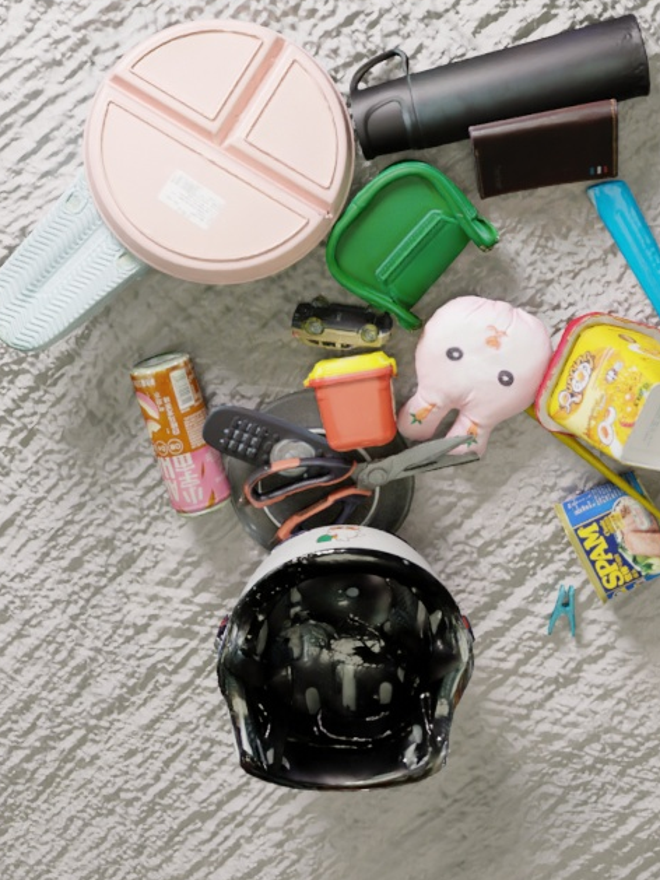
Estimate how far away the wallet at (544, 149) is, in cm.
108.3
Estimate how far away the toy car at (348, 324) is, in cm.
115.3
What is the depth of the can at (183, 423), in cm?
118.2
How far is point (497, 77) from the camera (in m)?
1.037
